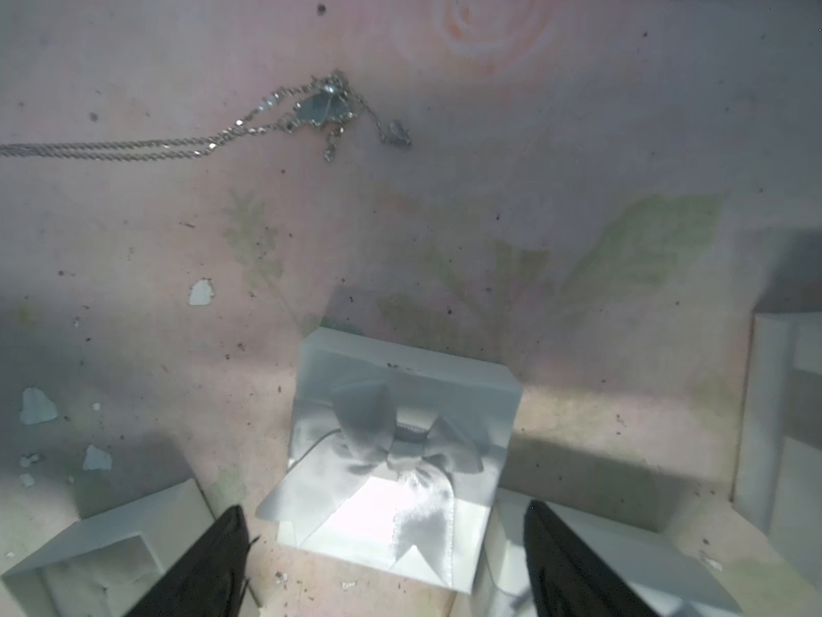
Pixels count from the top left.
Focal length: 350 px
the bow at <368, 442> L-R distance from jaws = 0.4 cm to the left
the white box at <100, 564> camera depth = 14.3 cm
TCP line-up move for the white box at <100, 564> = 11.5 cm to the left; 6.0 cm down
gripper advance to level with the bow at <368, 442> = 2.5 cm
